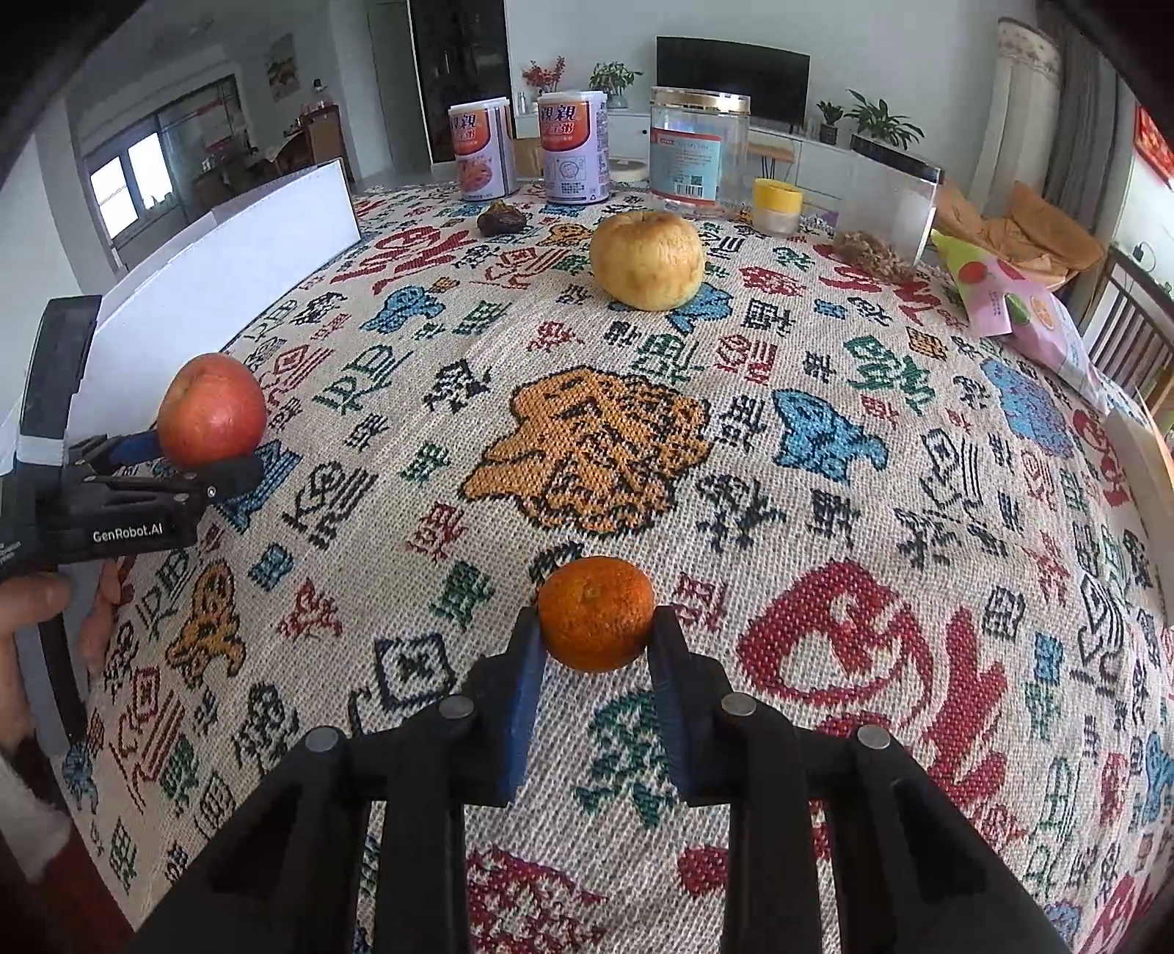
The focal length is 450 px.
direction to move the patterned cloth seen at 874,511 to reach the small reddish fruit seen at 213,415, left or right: left
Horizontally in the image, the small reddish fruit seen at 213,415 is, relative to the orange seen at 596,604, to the left.
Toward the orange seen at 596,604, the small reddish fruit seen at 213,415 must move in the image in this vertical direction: down.
